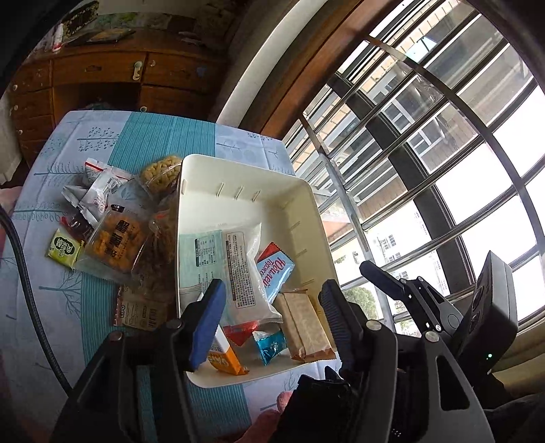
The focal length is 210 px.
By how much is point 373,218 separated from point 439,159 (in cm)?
21.3

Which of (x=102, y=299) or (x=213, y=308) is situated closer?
(x=213, y=308)

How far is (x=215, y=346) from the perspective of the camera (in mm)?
208

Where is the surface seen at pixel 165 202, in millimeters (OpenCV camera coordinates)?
(-159, -44, 285)

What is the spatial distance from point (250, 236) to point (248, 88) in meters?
0.587

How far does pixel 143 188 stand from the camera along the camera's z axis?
0.319m

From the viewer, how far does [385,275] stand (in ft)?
0.604

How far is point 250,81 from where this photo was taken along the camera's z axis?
57.3 centimetres

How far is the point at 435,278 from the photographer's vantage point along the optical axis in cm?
32.8

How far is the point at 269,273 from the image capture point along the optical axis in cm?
32.4

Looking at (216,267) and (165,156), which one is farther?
(165,156)

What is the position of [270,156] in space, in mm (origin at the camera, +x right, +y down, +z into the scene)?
(-2, -202, 540)

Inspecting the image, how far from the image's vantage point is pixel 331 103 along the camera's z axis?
63.1 cm

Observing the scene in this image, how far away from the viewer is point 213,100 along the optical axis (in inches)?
31.45

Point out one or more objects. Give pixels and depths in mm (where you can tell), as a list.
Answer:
- white plastic bin [251, 177]: 371 mm
- yellow round snack [161, 174]: 316 mm
- blue patterned tablecloth [102, 143]: 303 mm
- green packet [62, 252]
- white packet [241, 269]: 266 mm
- brown packet [307, 327]: 275 mm

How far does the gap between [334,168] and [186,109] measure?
72.9 cm

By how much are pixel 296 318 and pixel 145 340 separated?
25.0 centimetres

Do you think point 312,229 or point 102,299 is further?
point 312,229
